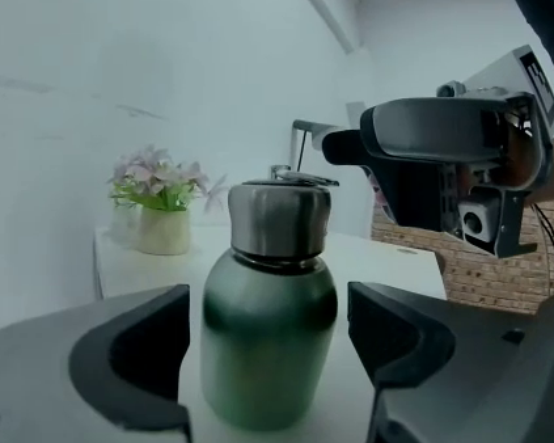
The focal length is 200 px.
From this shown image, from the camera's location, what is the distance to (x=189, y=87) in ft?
1.49

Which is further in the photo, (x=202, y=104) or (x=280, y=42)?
(x=280, y=42)

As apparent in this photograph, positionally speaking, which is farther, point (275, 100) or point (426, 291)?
point (275, 100)

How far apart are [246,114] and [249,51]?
0.853 ft

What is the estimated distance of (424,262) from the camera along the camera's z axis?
46.9 centimetres

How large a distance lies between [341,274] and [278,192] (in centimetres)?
33.1

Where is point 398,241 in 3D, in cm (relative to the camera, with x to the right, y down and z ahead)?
(92.9, 17.7, 139.3)

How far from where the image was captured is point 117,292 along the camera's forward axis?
0.591ft

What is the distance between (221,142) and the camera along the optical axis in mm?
581

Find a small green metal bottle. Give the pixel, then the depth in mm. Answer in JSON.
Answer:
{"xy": [266, 334], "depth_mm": 74}

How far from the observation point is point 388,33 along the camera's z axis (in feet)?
3.90

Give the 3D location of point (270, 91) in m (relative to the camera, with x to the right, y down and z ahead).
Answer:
(-0.026, -0.532, 0.698)

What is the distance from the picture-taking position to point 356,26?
1262 mm

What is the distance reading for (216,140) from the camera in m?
0.57

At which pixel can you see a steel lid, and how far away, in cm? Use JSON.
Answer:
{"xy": [278, 219], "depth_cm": 7.6}

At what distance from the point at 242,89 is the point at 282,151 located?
309mm

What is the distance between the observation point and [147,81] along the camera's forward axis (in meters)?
0.36

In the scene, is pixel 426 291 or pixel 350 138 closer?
pixel 350 138

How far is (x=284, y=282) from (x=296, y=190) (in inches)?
1.56
